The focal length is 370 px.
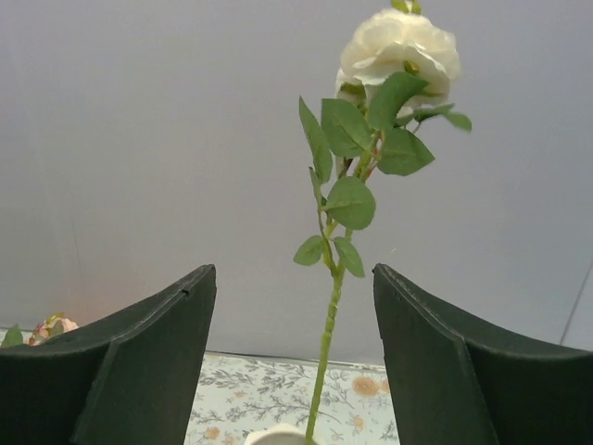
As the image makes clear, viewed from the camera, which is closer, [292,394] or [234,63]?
[234,63]

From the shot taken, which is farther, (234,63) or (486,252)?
(486,252)

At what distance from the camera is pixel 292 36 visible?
1.481ft

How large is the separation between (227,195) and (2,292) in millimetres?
480

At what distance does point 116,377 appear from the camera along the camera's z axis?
6.9cm

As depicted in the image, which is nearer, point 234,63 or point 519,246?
point 234,63

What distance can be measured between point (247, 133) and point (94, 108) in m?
0.22

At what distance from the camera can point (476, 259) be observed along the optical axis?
525 mm

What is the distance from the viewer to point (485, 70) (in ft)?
1.44

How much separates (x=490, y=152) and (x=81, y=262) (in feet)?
2.14

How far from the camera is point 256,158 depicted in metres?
0.51

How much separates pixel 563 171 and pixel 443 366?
0.51 meters

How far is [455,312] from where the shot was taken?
94 millimetres

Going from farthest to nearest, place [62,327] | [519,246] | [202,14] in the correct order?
[62,327] → [519,246] → [202,14]

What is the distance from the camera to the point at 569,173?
0.47m

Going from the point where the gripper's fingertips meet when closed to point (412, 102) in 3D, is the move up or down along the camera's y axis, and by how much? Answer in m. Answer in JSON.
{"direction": "up", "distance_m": 0.099}

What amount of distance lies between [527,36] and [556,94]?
78 millimetres

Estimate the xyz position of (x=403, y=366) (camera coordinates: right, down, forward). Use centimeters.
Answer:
(3.2, 4.1, 10.7)

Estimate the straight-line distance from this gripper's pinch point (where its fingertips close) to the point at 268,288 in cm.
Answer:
44.5

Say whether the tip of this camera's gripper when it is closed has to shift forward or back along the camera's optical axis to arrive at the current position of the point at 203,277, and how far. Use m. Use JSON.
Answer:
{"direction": "back", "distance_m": 0.020}

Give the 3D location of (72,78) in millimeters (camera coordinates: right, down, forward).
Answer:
(-312, -207, 501)

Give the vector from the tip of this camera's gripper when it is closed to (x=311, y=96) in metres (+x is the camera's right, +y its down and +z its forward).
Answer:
(0.021, -0.188, 0.324)

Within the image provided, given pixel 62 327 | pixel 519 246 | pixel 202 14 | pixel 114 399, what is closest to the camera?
pixel 114 399

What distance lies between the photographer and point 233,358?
610mm

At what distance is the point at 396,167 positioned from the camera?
0.24m

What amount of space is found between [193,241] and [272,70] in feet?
0.91

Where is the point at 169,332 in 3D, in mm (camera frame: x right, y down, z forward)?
(-34, 28, 96)
